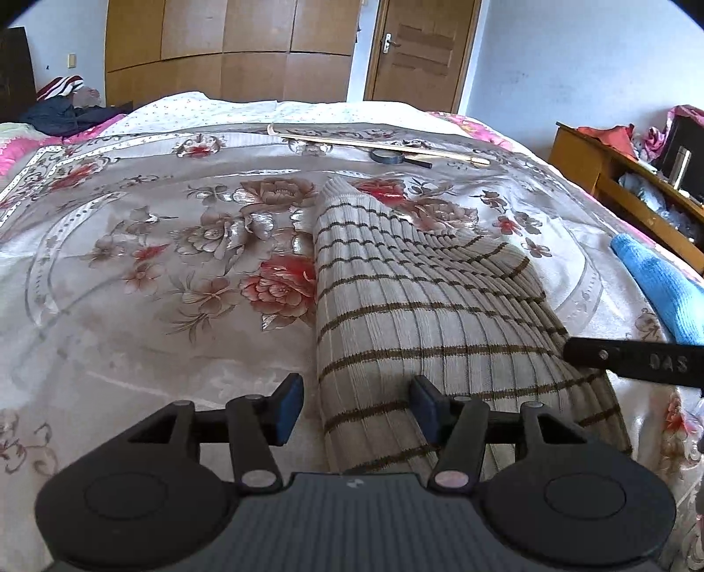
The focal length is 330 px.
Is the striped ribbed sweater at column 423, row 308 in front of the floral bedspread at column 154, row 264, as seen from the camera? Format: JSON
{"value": true}
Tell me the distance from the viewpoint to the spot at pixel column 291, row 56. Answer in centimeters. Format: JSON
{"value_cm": 159.5}
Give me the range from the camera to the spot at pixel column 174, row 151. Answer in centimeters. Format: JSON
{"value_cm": 49.8}
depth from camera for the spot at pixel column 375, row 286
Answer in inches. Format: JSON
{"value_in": 7.3}
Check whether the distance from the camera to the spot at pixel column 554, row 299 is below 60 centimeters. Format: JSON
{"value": true}
